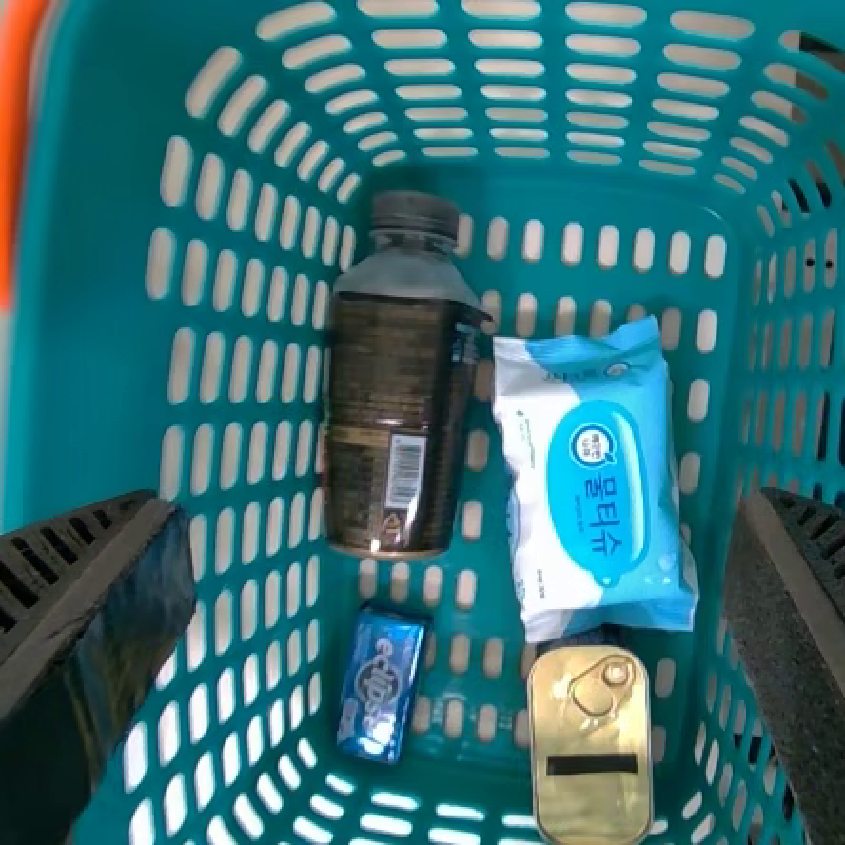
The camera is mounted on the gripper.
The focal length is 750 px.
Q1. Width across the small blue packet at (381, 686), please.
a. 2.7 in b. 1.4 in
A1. b

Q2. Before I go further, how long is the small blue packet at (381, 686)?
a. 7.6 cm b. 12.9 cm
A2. a

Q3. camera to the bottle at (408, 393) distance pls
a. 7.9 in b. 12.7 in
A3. b

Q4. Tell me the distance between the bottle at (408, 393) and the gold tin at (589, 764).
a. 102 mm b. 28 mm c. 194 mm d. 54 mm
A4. c

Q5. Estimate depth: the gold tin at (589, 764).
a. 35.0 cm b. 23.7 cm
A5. a

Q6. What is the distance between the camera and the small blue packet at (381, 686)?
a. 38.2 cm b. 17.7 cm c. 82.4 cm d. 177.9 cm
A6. a

